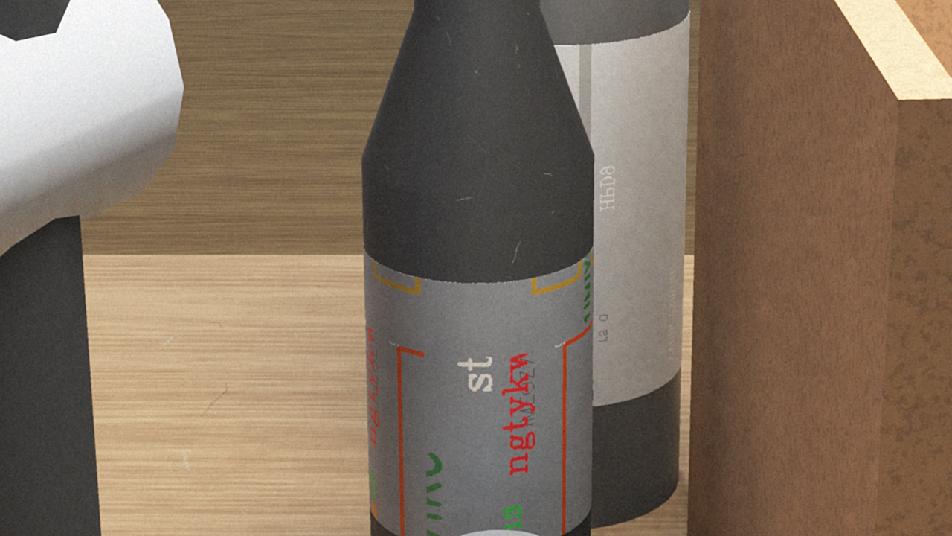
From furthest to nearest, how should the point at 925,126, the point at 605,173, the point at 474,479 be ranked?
the point at 605,173 → the point at 474,479 → the point at 925,126

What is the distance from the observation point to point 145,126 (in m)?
0.530

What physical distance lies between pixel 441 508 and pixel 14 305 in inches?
7.30

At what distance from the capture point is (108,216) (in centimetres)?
328.8

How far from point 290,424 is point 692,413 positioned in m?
0.158

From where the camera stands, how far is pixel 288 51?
3.955 metres

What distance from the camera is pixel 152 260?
3.227 ft

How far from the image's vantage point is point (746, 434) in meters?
0.636

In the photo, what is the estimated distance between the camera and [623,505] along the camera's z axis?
777 mm

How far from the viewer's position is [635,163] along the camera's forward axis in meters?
0.738

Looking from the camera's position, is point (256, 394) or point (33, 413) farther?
point (256, 394)

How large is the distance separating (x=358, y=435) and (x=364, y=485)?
3.6 centimetres

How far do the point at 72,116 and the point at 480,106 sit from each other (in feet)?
0.508

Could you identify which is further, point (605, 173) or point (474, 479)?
point (605, 173)

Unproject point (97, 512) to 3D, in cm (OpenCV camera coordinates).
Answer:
(-8.1, 5.2, 55.4)

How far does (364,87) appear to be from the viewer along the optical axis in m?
3.784

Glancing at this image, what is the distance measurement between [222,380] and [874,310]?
0.440m

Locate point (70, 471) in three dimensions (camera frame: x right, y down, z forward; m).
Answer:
(-0.084, 0.042, 0.539)

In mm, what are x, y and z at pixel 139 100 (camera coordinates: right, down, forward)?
(-68, -34, 524)

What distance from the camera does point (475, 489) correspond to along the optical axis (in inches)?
26.37

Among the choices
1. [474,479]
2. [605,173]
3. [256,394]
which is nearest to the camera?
[474,479]

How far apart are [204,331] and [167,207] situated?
7.937 feet
